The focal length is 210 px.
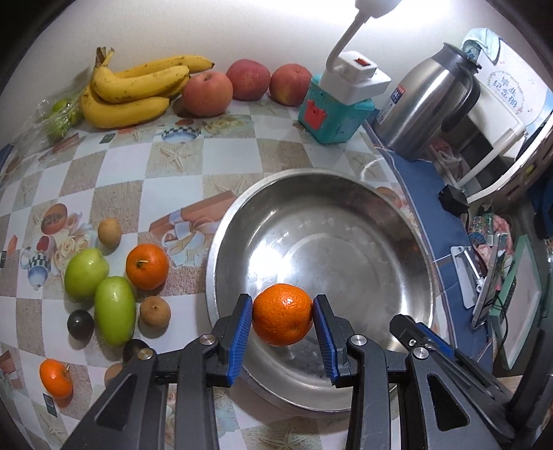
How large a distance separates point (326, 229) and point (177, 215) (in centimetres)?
15.2

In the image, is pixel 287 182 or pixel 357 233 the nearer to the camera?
pixel 287 182

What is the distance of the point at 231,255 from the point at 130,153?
0.187 meters

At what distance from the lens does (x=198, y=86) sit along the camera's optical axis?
0.667ft

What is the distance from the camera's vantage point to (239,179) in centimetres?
21.8

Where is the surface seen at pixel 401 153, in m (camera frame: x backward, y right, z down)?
(-0.347, 0.241, -0.179)

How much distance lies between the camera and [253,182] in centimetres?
22.1

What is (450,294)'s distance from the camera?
0.798 ft

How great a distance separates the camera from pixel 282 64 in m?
0.301

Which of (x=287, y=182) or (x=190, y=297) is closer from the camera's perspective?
(x=190, y=297)

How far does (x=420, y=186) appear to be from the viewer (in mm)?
327

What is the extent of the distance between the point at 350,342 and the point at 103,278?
0.582 feet

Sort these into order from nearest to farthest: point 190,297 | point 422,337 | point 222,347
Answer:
point 222,347, point 422,337, point 190,297

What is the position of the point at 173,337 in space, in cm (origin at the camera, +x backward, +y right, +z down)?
(-14.5, -8.7, 7.6)

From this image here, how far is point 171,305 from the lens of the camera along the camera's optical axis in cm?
15.5

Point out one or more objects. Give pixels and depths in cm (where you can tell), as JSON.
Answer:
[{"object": "steel kettle", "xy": [425, 103], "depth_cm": 25.2}, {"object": "steel bowl", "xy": [380, 208], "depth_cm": 22.6}, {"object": "orange mandarin", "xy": [282, 314], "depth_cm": 11.2}, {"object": "dark fruit", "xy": [81, 324]}]

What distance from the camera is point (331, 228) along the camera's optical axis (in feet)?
0.737

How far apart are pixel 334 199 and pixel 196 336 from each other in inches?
7.64
